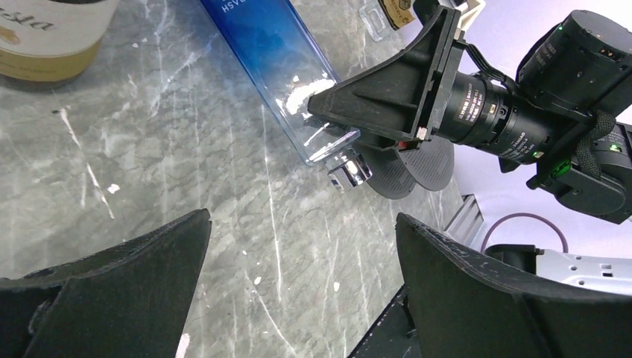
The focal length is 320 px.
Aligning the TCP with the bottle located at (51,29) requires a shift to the left.
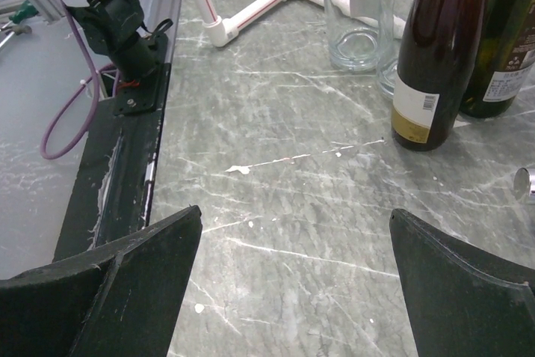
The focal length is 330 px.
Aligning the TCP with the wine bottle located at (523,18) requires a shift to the right.
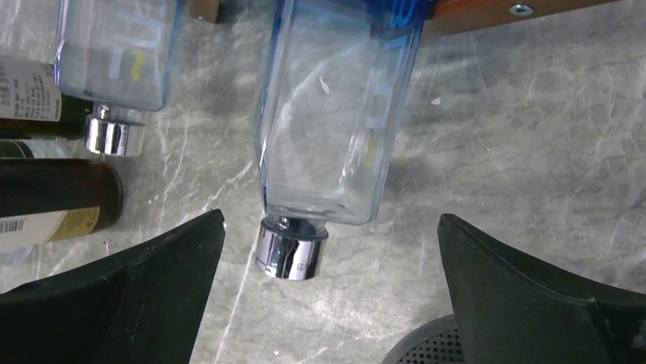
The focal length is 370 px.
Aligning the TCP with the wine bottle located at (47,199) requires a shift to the left.
